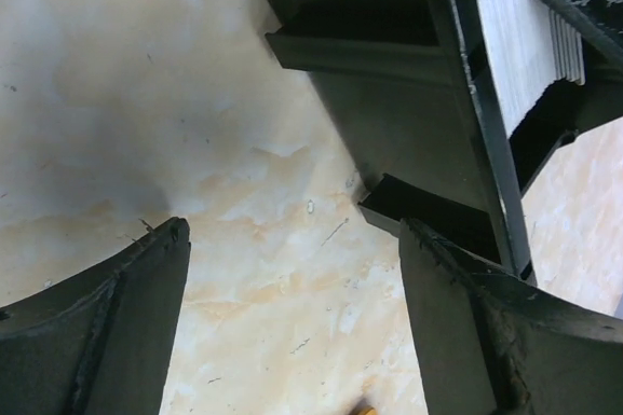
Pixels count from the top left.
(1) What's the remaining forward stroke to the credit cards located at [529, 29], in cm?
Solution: 4.1
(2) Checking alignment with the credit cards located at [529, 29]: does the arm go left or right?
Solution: right
